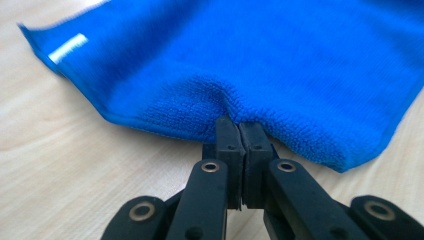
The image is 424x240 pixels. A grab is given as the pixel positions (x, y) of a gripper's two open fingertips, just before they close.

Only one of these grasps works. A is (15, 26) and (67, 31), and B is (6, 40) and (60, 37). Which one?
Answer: B

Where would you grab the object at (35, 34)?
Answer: [[15, 38], [53, 37]]

